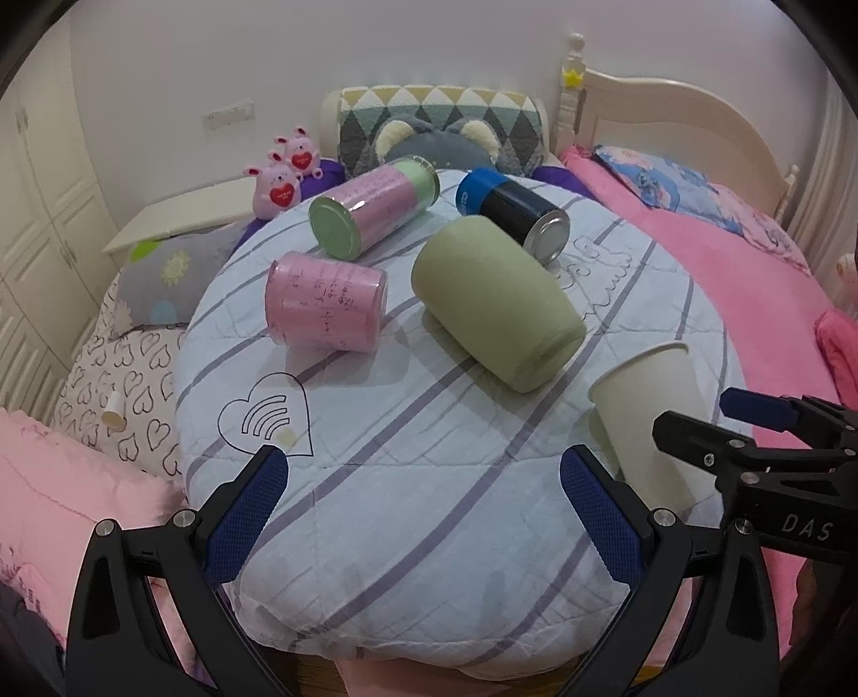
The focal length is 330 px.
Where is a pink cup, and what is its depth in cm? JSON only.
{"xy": [326, 303], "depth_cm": 18.4}
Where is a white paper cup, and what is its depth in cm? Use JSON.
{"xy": [653, 383], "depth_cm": 14.1}
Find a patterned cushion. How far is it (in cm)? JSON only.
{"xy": [364, 107], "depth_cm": 81.7}
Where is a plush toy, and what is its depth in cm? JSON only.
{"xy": [302, 153], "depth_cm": 72.8}
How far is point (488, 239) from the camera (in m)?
0.194
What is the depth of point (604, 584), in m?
0.124
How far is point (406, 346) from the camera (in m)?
0.227
